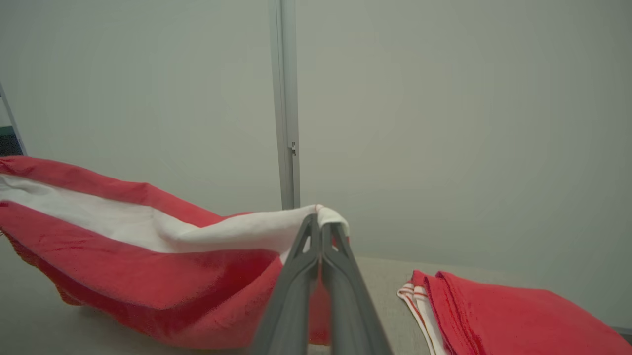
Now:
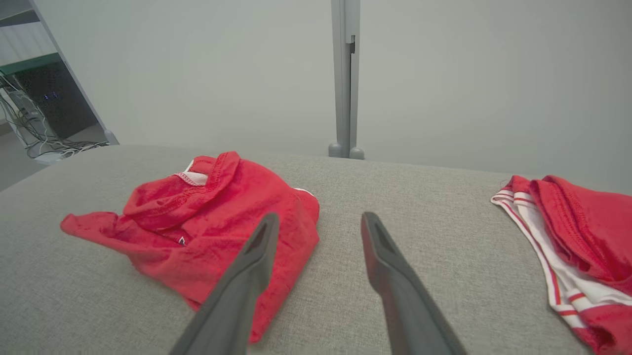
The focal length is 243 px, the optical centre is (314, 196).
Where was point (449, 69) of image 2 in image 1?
[372, 171]
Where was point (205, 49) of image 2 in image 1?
[162, 141]
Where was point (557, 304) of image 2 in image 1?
out of view
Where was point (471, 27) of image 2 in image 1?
[385, 142]
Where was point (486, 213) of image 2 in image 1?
[391, 307]
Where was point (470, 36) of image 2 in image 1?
[385, 148]
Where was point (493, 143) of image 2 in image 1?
[418, 232]
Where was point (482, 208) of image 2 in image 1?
[388, 303]
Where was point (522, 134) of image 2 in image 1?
[439, 224]
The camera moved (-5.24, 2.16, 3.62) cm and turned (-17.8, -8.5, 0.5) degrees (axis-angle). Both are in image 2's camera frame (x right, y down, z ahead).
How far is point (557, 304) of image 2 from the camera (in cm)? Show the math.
Same point in image 1: out of view, so can't triangulate
Depth by eye ~ 17.1 cm
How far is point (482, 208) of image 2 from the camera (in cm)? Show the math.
Same point in image 1: (388, 303)
Lens distortion: small
Without the rotation = (388, 303) rotated by (17.8, 8.5, -0.5) degrees = (422, 224)
Shift in x = 422 - 482 = -60 px
Pixels from centre = 422 - 314 = 108 px
Depth = (focal length * move right - pixels from centre * move ahead) / shift = (243 * (-5.24) - 108 * 3.62) / (-60) = (-1273.32 - 390.96) / (-60) = -1664.28 / (-60) = 27.7 cm
